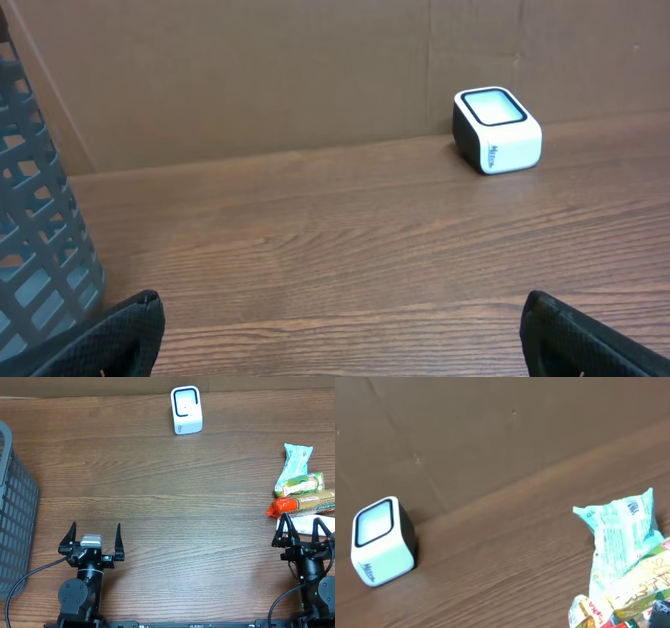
Between pixel column 428, row 489 and the scanner near column 383, row 541, the object deeper in the scene is pixel column 428, row 489.
The range from the camera to pixel column 339, row 579 is 622mm.
From where the picture was taken, pixel column 608, row 416 is about 609mm away.
